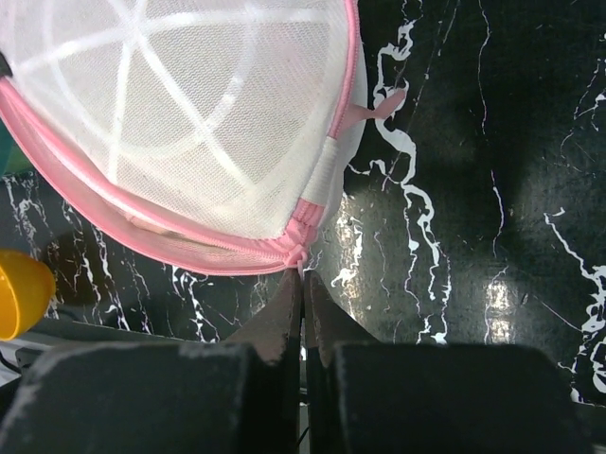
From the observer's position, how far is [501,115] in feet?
0.707

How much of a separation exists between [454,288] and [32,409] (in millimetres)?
252

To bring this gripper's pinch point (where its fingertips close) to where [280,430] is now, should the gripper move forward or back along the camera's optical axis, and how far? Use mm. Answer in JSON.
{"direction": "back", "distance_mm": 89}

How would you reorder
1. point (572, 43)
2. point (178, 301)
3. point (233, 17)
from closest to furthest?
point (233, 17)
point (572, 43)
point (178, 301)

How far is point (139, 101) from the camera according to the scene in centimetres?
13.7

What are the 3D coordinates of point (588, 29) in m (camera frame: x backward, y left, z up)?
(-0.191, -0.146, 0.105)

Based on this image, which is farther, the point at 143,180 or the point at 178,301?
the point at 178,301

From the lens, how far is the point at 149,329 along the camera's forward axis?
1.319 ft

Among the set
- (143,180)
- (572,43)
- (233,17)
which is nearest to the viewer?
(233,17)

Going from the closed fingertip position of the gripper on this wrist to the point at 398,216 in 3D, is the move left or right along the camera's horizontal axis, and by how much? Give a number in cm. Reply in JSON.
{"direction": "right", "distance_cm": 6.5}

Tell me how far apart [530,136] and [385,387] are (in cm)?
22.8

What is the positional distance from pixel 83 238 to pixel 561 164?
454 millimetres

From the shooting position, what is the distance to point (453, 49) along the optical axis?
21.9cm

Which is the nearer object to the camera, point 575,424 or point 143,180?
point 575,424

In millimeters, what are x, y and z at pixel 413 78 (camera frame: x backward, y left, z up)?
(-232, -67, 97)

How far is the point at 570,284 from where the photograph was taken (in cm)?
21.9

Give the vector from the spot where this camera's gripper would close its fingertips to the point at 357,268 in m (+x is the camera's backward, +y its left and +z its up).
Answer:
(-0.128, -0.040, -0.008)

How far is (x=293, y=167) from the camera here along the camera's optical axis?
13.5 cm

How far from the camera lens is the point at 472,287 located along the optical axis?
244 millimetres

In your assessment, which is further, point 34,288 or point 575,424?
point 34,288

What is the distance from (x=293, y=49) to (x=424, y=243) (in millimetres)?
166

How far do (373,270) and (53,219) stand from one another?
391 mm

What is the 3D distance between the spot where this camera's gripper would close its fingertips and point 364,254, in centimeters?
13.1

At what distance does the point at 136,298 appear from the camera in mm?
400

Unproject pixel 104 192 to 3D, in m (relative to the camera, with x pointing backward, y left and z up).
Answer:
(-0.153, 0.084, 0.016)

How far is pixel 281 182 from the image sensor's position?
0.448 feet

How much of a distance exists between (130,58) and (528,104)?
0.673ft
